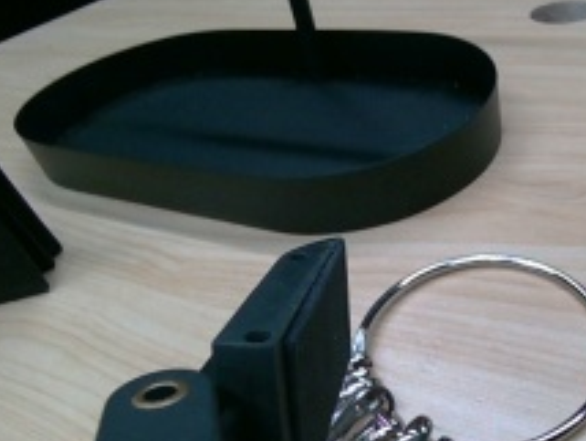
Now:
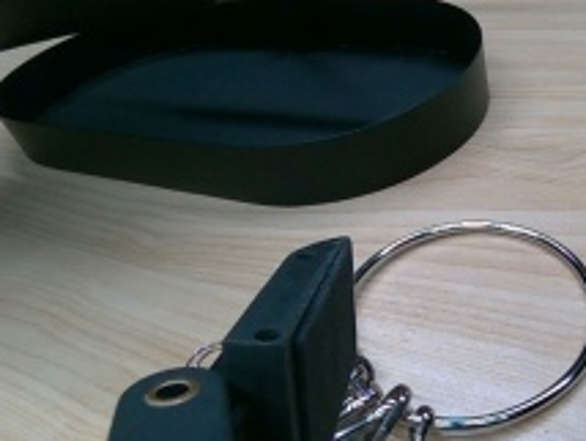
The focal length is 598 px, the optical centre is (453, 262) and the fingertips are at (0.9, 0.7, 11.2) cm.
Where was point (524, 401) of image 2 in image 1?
[541, 434]
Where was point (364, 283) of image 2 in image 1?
[383, 313]
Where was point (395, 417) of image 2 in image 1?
out of view
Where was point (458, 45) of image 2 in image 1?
[473, 80]
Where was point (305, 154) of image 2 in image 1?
[326, 185]
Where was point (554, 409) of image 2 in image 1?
out of view
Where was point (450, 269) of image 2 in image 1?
[467, 302]
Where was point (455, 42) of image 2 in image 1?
[470, 77]
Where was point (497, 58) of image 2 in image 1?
[508, 93]
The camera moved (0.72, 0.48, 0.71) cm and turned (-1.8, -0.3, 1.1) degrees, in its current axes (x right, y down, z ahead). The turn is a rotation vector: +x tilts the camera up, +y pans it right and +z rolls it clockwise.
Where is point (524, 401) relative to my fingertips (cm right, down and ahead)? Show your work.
Same point in image 1: (541, 434)
Lens distortion: small
With the camera's turn undone = (541, 434) rotated by (1.8, 0.3, -1.1) degrees = (547, 412)
Shift in x = 547 - 524 = 23 px
Pixels from centre = 547 - 453 = 94 px
Depth = (focal length * move right - pixels from centre * move ahead) / shift = (598 * 0.72 - 94 * 0.71) / 23 = (430.56 - 66.74) / 23 = 363.82 / 23 = 15.8 cm
Right of the camera = (x - centre x) * depth / focal length = (524 - 453) * 15.8 / 598 = 1.9 cm
Down from the camera = (y - centre y) * depth / focal length = (401 - 262) * 15.8 / 598 = 3.7 cm
Offset = (right, down, depth) - fingertips = (1.9, 3.7, 15.8) - (0.9, 0.7, 11.2) = (1.0, 3.0, 4.6) cm
Between the fingers? no
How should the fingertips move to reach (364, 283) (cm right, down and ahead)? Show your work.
Same point in image 1: (383, 313)
Lens distortion: small
With the camera's turn undone = (383, 313) rotated by (1.8, 0.3, -1.1) degrees = (387, 295)
Shift in x = 387 - 364 = 23 px
Pixels from centre = 387 - 453 = -66 px
Depth = (focal length * move right - pixels from centre * move ahead) / shift = (598 * 0.72 - (-66) * 0.71) / 23 = (430.56 - (-46.86)) / 23 = 477.42 / 23 = 20.8 cm
Right of the camera = (x - centre x) * depth / focal length = (364 - 453) * 20.8 / 598 = -3.1 cm
Down from the camera = (y - centre y) * depth / focal length = (283 - 262) * 20.8 / 598 = 0.7 cm
Offset = (right, down, depth) - fingertips = (-3.1, 0.7, 20.8) - (0.9, 0.7, 11.2) = (-4.0, 0.0, 9.6) cm
Between the fingers? no
